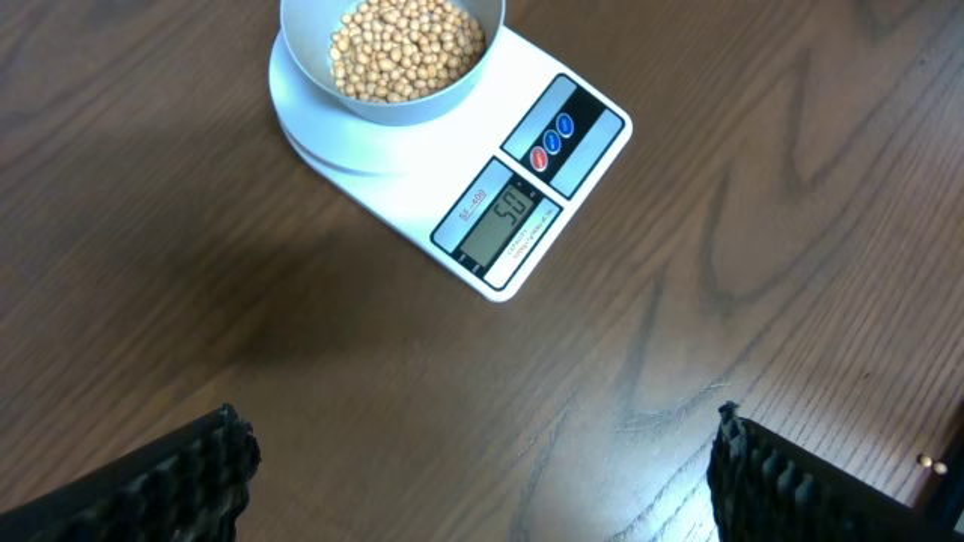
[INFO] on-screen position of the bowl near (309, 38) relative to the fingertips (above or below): above
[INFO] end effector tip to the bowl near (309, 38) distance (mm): 261
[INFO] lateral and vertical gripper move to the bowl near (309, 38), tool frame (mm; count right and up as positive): (-98, 70)
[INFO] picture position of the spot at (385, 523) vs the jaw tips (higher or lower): lower
